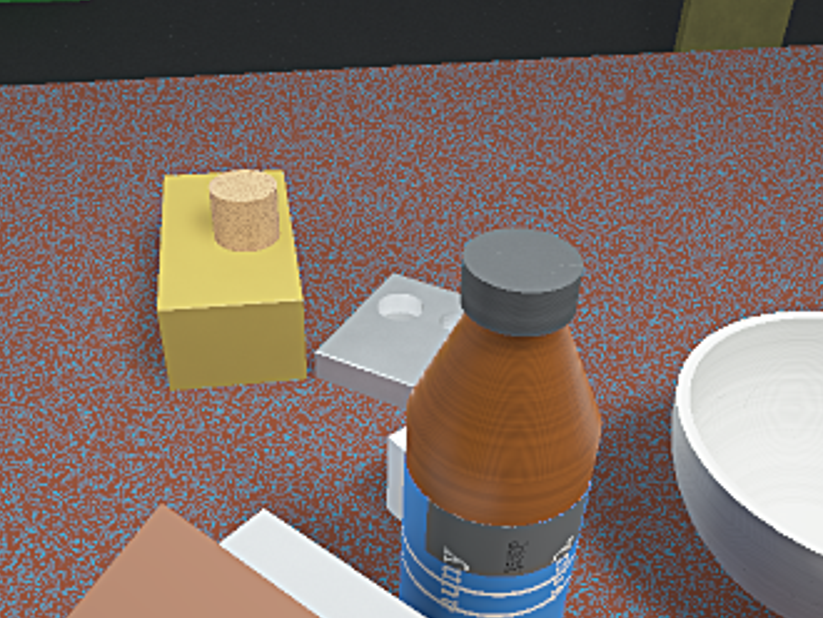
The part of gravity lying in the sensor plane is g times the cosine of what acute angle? Roughly 35 deg.
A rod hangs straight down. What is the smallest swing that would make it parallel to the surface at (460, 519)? Roughly 1 deg.
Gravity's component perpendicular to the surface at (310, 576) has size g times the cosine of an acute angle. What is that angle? Roughly 0 deg.
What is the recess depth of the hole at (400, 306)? Roughly 1 cm.
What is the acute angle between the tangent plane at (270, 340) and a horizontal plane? Roughly 90 deg.
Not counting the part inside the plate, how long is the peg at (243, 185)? Roughly 3 cm.
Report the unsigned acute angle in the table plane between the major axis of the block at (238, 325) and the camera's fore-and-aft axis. Roughly 11 deg.
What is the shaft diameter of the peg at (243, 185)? Roughly 3 cm.
